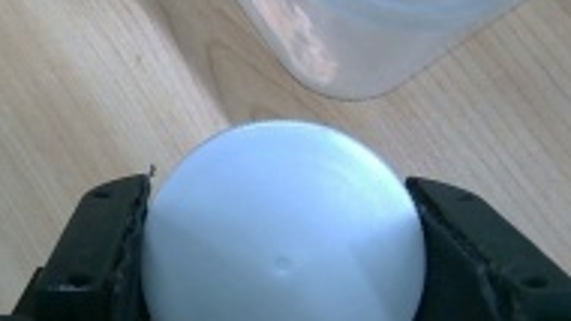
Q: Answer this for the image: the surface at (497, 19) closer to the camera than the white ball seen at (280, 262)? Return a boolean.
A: False
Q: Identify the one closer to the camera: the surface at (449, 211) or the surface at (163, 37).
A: surface at (449, 211)
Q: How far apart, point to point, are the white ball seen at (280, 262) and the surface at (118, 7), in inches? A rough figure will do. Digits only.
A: 7
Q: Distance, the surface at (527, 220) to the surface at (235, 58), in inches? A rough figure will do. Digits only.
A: 4
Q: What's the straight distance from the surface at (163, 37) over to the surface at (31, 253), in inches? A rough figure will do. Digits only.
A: 4
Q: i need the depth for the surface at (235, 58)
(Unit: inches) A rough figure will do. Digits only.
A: 9
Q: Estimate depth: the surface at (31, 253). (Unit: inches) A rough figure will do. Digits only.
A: 9
